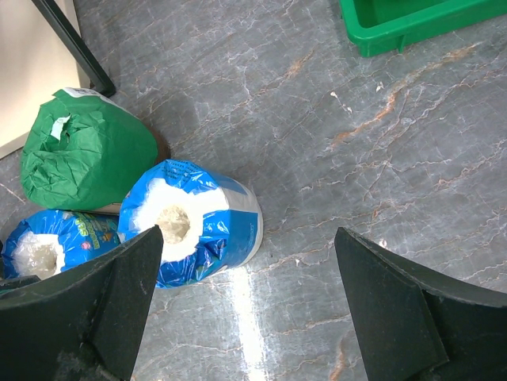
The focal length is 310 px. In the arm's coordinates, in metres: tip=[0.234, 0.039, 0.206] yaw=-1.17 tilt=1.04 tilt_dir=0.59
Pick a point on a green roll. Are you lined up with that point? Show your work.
Green roll: pixel (86, 159)
Where the gripper would land if lowered straight down: (307, 234)
Gap right in the picture ~ -0.181 m
Gap up in the picture ~ 0.069 m
Picture right, in the arm's axes = (cos(yaw), sin(yaw)) = (cos(-1.17), sin(-1.17)) = (0.390, -0.921)
Picture up, in the arm's axes = (-sin(yaw), cos(yaw)) = (0.921, 0.390)
Move = gap right * picture right + gap up * picture up = -0.181 * (0.390, -0.921) + 0.069 * (0.921, 0.390) = (-0.007, 0.194) m
Goal = tip + move = (0.234, 0.039) + (-0.007, 0.194) = (0.227, 0.233) m
Distance to move = sqrt((-0.007)**2 + 0.194**2) = 0.194 m
Lined up (within 0.02 m)? 0.194 >= 0.02, so no
